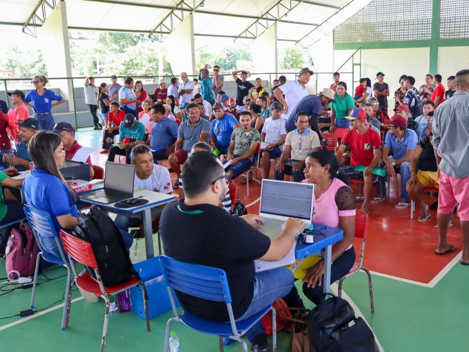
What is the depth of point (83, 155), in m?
4.824
